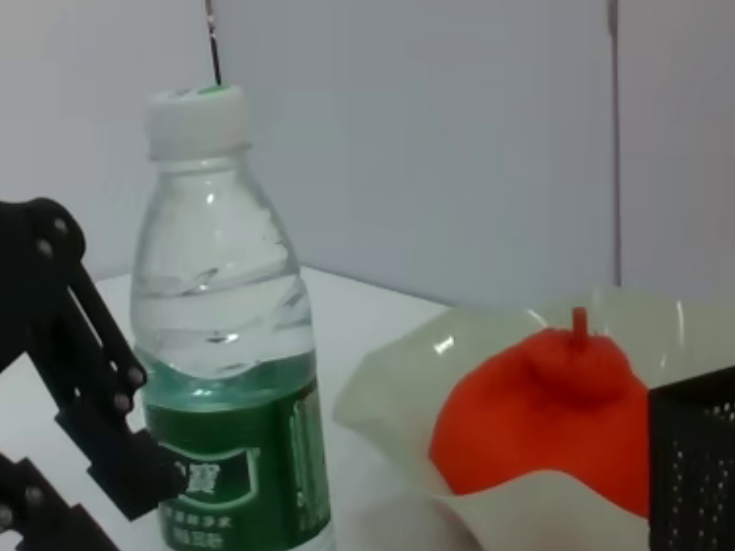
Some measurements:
(1) Compute the depth of the bottle seen at <229, 385> in camera coordinates.
(a) 14.6 inches (b) 7.4 inches
Solution: a
(2) Judging by depth only, is the point at <221, 131> nearer to the viewer than the point at <49, 169>?
(a) Yes (b) No
Solution: a
(3) Next: the point at <133, 538> or the point at <421, 294>, which is closer to the camera?
(a) the point at <133, 538> (b) the point at <421, 294>
Solution: a
(4) Does the point at <669, 294> appear deeper in the image than the point at <302, 194>?
(a) Yes (b) No
Solution: b
(5) what depth is the point at <300, 86> at
(a) 53.5 inches (b) 33.0 inches
Solution: b
(6) How distant is the point at <669, 294> from the bottle seen at <229, 385>?
(a) 11.9 inches (b) 55.0 inches (c) 25.6 inches (d) 118.4 inches
Solution: a
